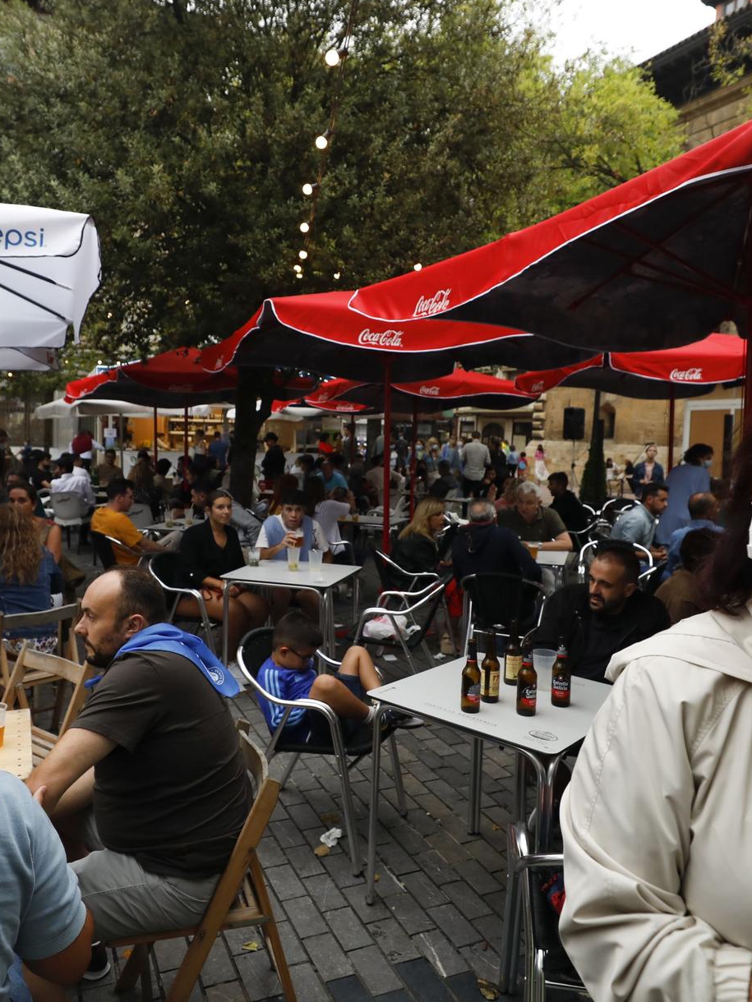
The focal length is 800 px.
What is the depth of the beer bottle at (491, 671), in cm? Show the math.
Edge pixels: (491, 631), (490, 703)
Real size ≈ 34.9 cm
Size in pixels = √((491 − 490)² + (703 − 631)²) = 72 px
Depth = focal length × real size / size in pixels = 800 × 34.9 / 72 = 387.8 cm
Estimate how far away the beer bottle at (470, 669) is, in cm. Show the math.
Edge pixels: (472, 634), (472, 713)
Real size ≈ 37.0 cm
Size in pixels = 713 − 634 = 79 px
Depth = focal length × real size / size in pixels = 800 × 37.0 / 79 = 374.7 cm
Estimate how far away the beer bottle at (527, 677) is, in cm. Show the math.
Edge pixels: (527, 646), (526, 716)
Real size ≈ 32.5 cm
Size in pixels = √((527 − 526)² + (716 − 646)²) = 70 px
Depth = focal length × real size / size in pixels = 800 × 32.5 / 70 = 371.4 cm
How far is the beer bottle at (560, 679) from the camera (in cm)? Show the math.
Edge pixels: (562, 643), (562, 708)
Real size ≈ 30.4 cm
Size in pixels = 708 − 643 = 65 px
Depth = focal length × real size / size in pixels = 800 × 30.4 / 65 = 374.2 cm
